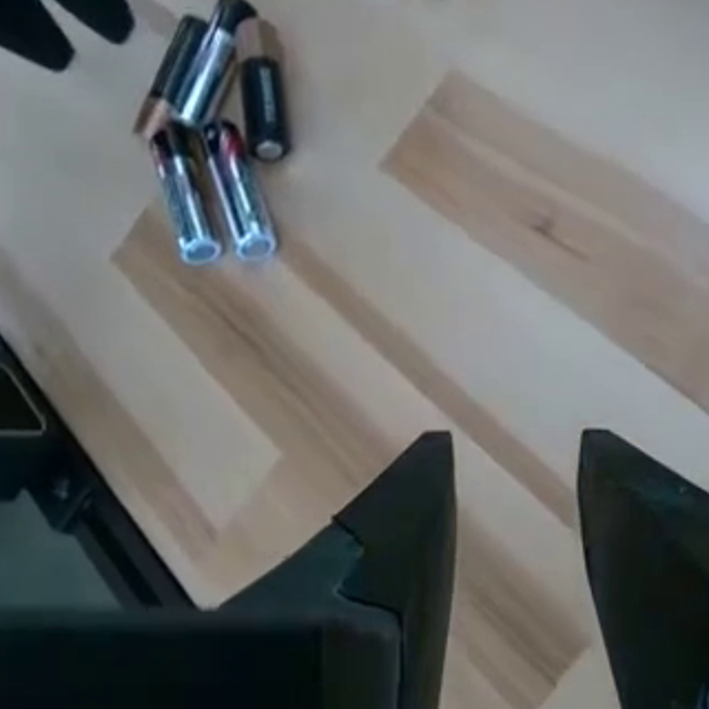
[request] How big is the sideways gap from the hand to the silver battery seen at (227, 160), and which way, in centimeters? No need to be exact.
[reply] It comes to 8 cm left.
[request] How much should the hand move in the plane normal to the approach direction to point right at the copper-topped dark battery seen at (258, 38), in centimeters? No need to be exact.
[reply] Shift 7 cm left and 7 cm up.
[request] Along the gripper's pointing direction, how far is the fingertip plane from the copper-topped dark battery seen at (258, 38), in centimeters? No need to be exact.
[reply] It's 17 cm.
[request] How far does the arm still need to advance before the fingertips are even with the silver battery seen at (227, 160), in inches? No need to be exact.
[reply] Looks like 6 in.
